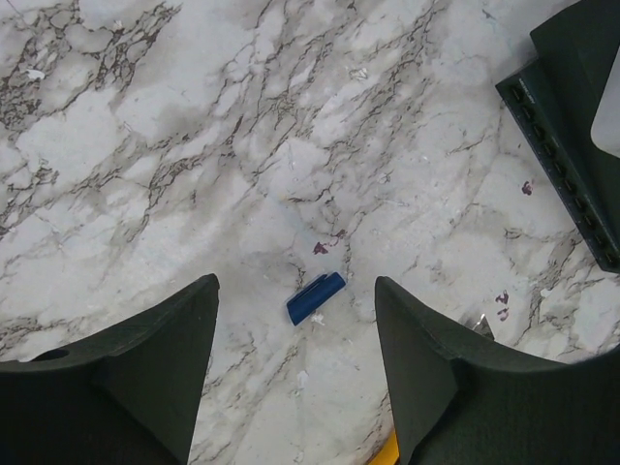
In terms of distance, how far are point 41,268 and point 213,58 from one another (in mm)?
164

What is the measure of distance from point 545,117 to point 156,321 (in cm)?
25.2

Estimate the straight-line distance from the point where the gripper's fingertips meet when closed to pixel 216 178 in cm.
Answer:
11.5

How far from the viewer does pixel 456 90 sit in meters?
0.253

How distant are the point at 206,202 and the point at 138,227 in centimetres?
4.4

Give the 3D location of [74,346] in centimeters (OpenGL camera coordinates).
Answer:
(-5.2, -2.4, -8.1)

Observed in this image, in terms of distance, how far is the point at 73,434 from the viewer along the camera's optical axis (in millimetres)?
61

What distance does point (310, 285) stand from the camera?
0.802 ft

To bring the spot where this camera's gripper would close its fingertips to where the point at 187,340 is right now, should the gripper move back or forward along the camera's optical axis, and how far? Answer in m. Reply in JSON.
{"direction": "back", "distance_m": 0.040}

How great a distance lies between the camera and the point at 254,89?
9.27 inches

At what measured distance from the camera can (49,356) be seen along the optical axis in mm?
76

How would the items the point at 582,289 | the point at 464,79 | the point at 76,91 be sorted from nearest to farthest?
the point at 76,91
the point at 464,79
the point at 582,289

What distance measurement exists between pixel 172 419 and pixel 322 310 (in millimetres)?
157

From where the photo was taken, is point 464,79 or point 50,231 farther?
point 464,79

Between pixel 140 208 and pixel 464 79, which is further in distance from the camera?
pixel 464 79

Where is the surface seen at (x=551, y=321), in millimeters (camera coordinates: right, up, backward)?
(174, -61, -274)

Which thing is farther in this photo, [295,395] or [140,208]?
[295,395]

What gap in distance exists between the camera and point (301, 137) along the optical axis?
241 mm

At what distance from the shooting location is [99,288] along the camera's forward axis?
229mm

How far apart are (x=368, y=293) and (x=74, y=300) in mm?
184

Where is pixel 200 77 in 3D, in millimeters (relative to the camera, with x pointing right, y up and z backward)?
(-69, 97, -231)

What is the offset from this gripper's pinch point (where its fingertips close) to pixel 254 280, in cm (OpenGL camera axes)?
(-3.1, -0.9, -9.3)

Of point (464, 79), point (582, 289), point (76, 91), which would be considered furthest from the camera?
point (582, 289)

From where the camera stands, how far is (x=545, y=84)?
0.234 m

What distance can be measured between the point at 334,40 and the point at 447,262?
0.164m

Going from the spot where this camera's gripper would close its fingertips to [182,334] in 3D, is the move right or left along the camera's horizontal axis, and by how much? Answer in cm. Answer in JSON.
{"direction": "left", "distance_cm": 3.0}

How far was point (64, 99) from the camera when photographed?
0.724ft
